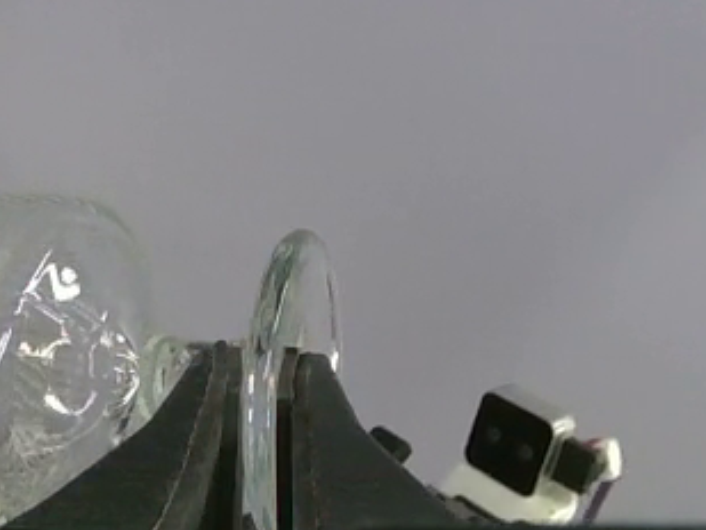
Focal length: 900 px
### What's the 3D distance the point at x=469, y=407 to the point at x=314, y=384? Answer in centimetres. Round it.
65

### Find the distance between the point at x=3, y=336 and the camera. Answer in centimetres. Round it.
15

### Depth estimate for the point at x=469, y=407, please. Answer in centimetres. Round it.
76

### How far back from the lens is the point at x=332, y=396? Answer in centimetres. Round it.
12

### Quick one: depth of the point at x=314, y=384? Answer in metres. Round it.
0.12

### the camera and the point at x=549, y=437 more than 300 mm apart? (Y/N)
Y

